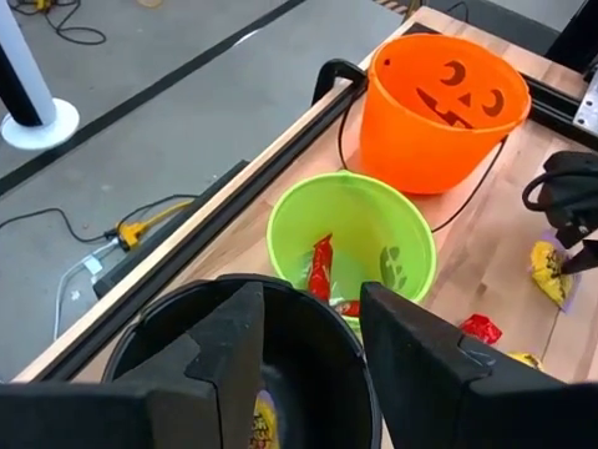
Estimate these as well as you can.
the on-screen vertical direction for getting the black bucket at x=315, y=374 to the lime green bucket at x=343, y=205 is up
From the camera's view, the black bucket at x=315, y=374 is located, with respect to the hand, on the right.
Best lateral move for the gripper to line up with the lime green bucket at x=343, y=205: right.
